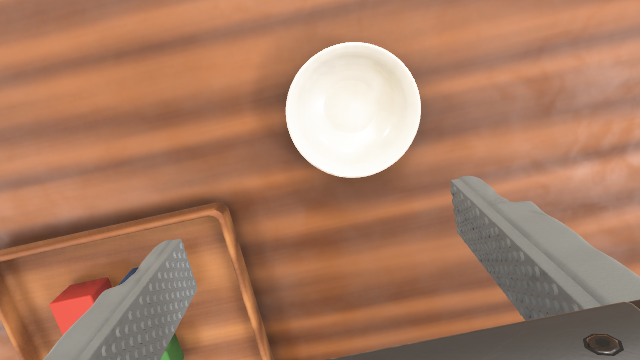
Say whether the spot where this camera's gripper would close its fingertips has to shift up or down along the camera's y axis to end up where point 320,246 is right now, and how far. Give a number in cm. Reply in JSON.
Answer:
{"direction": "down", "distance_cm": 3.7}

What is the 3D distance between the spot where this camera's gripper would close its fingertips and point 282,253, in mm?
229

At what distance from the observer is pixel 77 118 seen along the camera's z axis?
1.224 feet

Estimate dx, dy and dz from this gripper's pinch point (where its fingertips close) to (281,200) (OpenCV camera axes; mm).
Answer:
(-34, -5, 208)

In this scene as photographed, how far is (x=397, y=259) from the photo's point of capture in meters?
0.41

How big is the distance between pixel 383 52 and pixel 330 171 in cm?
9.5

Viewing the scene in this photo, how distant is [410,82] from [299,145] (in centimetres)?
9.4

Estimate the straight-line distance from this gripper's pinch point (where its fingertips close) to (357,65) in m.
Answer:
0.20

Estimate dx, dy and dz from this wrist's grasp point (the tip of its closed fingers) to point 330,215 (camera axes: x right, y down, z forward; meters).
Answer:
(0.009, 0.008, 0.212)

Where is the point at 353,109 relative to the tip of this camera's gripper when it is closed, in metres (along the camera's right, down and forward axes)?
(0.027, -0.080, 0.180)

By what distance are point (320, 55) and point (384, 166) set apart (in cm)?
9.5

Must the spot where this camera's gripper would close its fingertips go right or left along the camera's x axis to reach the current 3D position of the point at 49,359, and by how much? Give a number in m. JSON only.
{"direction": "left", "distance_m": 0.069}

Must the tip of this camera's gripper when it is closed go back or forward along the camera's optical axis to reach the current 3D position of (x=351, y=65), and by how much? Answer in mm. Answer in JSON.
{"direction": "forward", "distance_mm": 166}

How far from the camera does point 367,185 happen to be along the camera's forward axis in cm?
38.9

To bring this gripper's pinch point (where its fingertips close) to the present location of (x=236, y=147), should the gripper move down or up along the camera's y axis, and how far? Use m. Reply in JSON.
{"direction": "up", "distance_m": 0.051}

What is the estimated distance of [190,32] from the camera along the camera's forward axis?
13.96 inches

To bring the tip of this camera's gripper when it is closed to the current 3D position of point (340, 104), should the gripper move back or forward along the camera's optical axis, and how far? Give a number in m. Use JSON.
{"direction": "forward", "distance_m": 0.179}

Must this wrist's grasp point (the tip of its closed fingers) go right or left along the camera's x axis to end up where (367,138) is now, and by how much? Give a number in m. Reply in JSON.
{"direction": "right", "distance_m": 0.039}

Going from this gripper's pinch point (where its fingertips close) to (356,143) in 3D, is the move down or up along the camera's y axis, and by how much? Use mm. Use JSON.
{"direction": "up", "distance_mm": 53}

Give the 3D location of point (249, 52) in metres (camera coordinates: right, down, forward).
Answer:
(-0.056, -0.102, 0.359)
